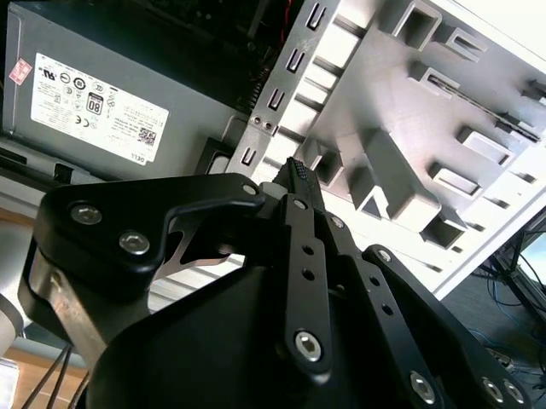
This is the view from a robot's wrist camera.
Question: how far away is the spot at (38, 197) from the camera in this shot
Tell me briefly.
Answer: From where the picture was taken, the spot at (38, 197) is about 0.22 m away.

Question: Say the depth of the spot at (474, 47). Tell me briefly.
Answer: Seen from the camera, the spot at (474, 47) lies at a depth of 0.29 m.

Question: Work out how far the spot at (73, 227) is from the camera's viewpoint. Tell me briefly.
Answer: Along the camera's viewing axis, the spot at (73, 227) is 0.07 m out.

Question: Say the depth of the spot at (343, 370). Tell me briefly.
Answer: The spot at (343, 370) appears at a camera distance of 0.07 m.

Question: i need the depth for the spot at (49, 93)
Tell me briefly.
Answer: The estimated depth of the spot at (49, 93) from the camera is 0.20 m.

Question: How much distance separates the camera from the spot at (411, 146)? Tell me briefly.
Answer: The spot at (411, 146) appears at a camera distance of 0.37 m.

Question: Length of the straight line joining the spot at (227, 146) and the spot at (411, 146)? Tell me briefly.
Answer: The spot at (227, 146) and the spot at (411, 146) are 0.24 m apart.

